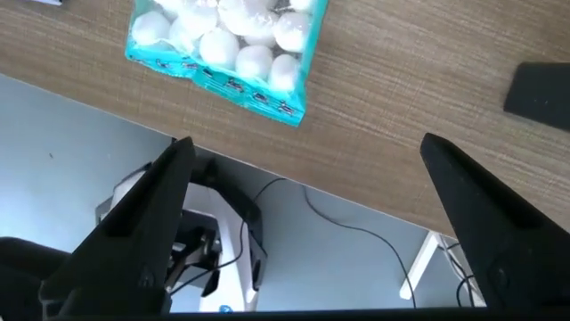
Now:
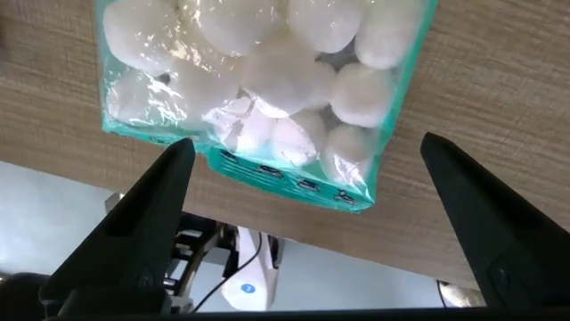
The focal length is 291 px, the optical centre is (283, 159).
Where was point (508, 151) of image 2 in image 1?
[401, 89]
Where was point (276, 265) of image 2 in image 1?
[256, 287]
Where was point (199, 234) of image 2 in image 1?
[183, 247]
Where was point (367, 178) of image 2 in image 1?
[296, 86]
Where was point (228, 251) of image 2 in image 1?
[209, 274]
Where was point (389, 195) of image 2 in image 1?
[323, 124]
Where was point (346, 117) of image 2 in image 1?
[282, 41]
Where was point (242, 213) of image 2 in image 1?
[215, 138]
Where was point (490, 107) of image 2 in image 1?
[384, 55]
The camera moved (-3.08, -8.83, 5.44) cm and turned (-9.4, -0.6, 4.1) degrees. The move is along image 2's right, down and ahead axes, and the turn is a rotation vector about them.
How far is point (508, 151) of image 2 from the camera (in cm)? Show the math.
In image 1: (401, 89)
Lens distortion: small
Corrected for the turn = (401, 89) rotated by (9.4, 0.6, -4.1) degrees = (404, 26)
Parallax in y = 26 - 151 = -125 px
Pixels from centre = 26 - 159 = -133 px
Depth = (focal length × move down - pixels from centre × move ahead) / parallax = (291 × (-8.83) - (-133) × 5.44) / (-125) = (-2569.53 - (-723.52)) / (-125) = -1846.01 / (-125) = 14.8 cm
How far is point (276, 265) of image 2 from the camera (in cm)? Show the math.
In image 1: (256, 287)
Lens distortion: small
Corrected for the turn = (256, 287) rotated by (9.4, 0.6, -4.1) degrees = (268, 235)
Parallax in y = 235 - 265 = -30 px
Pixels from centre = 235 - 159 = 76 px
Depth = (focal length × move down - pixels from centre × move ahead) / parallax = (291 × (-8.83) - 76 × 5.44) / (-30) = (-2569.53 - 413.44) / (-30) = -2982.97 / (-30) = 99.4 cm
